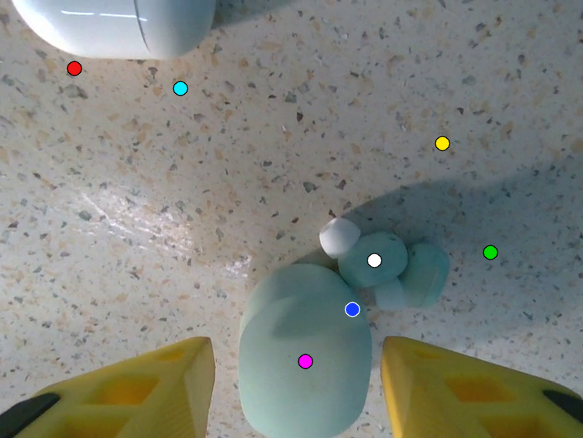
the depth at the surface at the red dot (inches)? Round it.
4
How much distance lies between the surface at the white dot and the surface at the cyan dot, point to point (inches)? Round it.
3
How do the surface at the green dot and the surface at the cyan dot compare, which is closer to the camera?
surface at the cyan dot
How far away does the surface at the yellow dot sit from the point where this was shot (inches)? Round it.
4
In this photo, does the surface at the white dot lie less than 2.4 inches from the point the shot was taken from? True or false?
False.
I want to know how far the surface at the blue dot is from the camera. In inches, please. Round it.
4
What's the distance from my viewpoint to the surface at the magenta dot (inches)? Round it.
4
